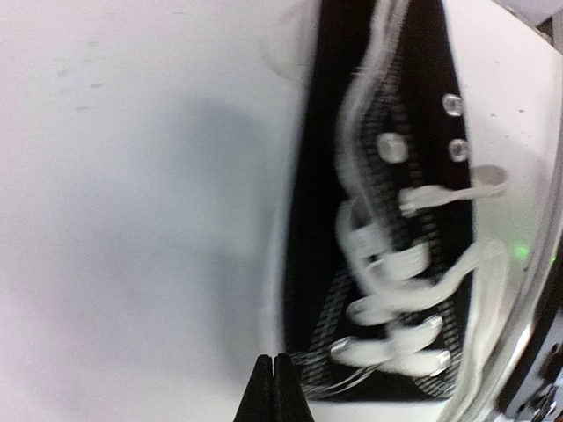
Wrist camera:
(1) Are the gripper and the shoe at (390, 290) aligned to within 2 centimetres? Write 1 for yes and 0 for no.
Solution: 0
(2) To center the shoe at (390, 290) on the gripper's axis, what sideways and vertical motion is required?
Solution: right 3.3 centimetres, then up 2.7 centimetres
